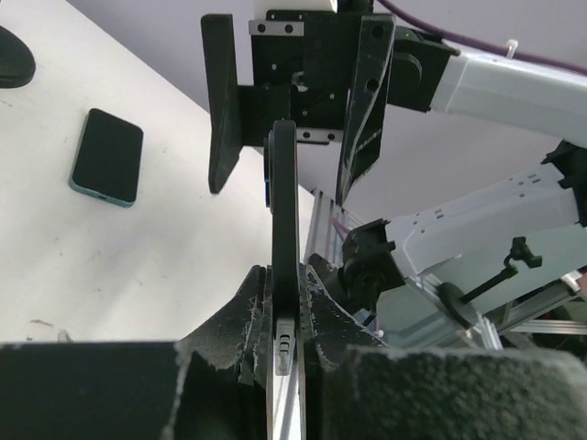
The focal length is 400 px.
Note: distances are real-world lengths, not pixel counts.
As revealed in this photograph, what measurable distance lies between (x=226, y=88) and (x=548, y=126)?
0.298 meters

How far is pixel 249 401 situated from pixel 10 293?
1.053 ft

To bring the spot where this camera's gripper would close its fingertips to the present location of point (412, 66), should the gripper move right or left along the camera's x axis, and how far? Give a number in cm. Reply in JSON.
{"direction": "right", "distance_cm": 10.0}

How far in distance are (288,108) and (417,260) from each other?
0.261 metres

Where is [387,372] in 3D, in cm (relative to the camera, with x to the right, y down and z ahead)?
(0.8, 1.3, 3.3)

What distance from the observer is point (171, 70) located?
2.371ft

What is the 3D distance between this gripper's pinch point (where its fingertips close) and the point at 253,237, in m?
0.411

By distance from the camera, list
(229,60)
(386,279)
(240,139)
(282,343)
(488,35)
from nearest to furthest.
(282,343) → (229,60) → (240,139) → (386,279) → (488,35)

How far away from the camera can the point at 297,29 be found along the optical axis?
27.6 cm

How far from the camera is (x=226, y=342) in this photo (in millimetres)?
78

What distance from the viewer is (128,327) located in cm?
35.3

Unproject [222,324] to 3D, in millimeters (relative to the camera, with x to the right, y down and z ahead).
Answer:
(-16, 23, 88)

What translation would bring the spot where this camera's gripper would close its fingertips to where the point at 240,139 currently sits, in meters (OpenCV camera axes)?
(-0.035, -0.077, 0.135)

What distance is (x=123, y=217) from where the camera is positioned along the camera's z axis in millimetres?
427

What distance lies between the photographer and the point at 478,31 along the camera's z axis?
61.8cm

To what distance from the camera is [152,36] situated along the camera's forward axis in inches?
27.37

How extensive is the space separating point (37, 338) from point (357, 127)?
0.926 ft

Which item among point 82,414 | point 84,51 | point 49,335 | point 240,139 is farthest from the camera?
point 84,51

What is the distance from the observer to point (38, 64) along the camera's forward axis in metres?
0.489

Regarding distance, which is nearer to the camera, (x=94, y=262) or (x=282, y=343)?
(x=282, y=343)

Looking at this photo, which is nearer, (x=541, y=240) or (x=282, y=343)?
(x=282, y=343)

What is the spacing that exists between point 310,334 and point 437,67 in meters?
0.315

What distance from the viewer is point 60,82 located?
0.495m

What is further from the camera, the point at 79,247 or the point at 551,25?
the point at 551,25

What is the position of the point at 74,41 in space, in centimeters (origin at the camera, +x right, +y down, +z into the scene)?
(-31.4, -25.6, 56.6)

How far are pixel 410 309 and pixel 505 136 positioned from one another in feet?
1.306

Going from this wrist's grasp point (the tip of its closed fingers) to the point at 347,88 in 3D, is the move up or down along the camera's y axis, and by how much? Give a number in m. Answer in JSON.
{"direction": "up", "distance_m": 0.114}
